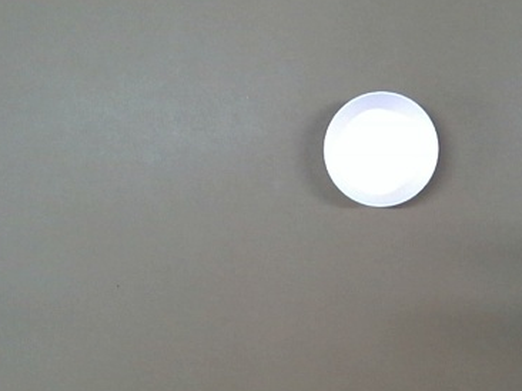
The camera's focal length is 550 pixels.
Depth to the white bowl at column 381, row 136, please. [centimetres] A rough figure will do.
61 cm
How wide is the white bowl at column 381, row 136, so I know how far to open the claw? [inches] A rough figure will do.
5 in
